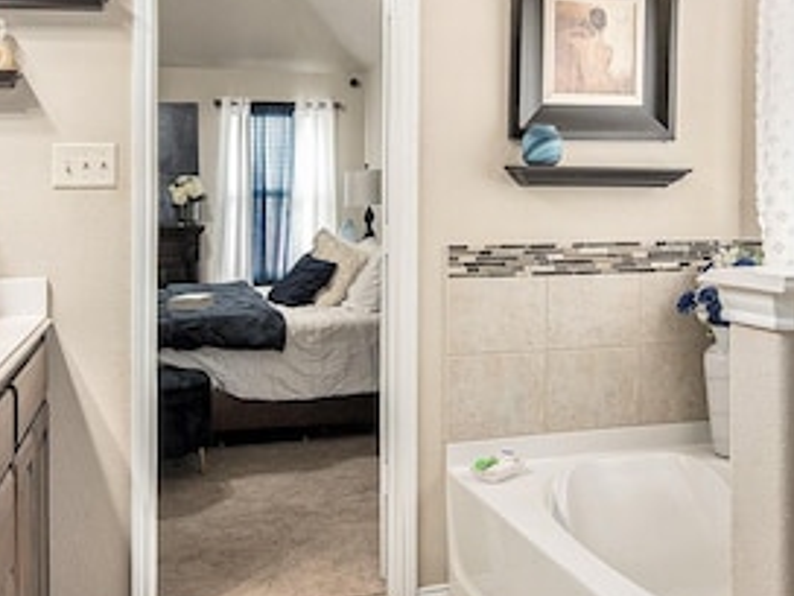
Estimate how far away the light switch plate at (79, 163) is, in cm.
231.6
